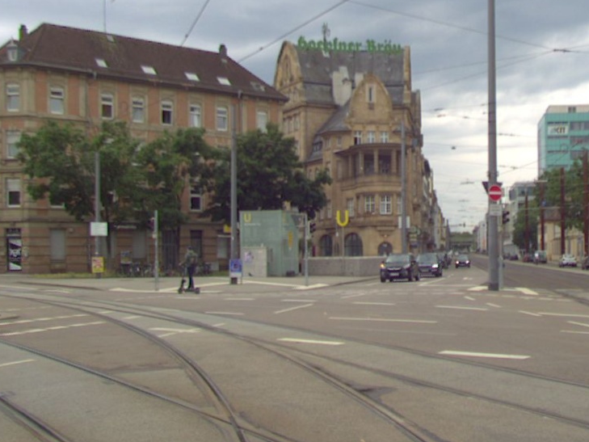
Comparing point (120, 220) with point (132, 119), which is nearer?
point (120, 220)

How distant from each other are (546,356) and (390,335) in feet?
13.5

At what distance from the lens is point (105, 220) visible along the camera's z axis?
58.4 m

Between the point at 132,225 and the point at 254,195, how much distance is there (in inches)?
440

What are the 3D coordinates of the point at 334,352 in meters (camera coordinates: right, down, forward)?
(0.63, 1.99, 12.48)

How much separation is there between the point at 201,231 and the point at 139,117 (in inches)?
417

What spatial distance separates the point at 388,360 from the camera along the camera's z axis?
1132cm

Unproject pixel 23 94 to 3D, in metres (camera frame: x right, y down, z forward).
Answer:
(-20.15, -9.13, 62.65)

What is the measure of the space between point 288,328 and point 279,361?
569 cm

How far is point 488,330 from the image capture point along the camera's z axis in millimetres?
14863

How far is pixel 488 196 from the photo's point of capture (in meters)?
29.7

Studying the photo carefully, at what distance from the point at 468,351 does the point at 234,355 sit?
358 cm

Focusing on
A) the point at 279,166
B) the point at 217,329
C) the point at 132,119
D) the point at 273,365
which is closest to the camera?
the point at 273,365

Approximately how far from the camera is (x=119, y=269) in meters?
55.6

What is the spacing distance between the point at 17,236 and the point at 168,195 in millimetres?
11872

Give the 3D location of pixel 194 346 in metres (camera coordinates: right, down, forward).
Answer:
(-1.68, 2.09, 13.95)

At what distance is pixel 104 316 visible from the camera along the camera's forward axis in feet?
74.2

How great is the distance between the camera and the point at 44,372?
1097 cm

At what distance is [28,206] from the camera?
6228 centimetres

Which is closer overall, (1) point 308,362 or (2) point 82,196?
(1) point 308,362

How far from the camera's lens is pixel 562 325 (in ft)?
53.5

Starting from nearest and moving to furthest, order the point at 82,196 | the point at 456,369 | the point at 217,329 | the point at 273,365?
the point at 456,369
the point at 273,365
the point at 217,329
the point at 82,196
